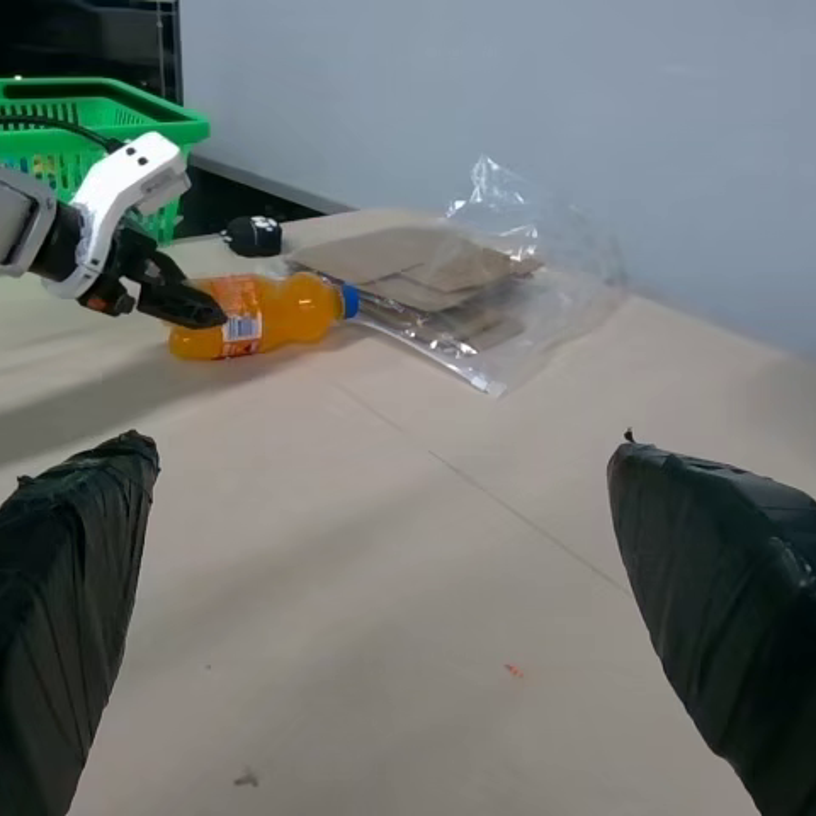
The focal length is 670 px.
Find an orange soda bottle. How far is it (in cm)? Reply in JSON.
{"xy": [294, 310], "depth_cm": 50.5}
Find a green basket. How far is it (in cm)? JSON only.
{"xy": [113, 109], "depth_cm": 77.7}
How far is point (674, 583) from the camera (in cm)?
8.1
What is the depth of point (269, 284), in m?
0.50
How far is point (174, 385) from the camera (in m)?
0.47
